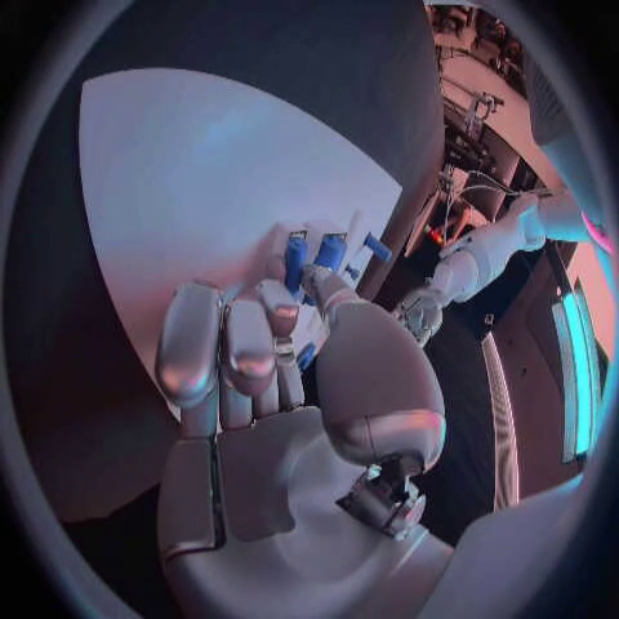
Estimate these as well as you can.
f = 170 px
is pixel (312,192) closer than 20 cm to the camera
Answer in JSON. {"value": true}
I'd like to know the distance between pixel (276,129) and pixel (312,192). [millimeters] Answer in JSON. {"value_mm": 57}
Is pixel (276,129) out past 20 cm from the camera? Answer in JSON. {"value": false}
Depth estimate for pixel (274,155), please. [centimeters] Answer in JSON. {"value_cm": 9.1}
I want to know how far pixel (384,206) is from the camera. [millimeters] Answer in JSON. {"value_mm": 263}
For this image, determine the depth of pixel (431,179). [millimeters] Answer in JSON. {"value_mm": 439}
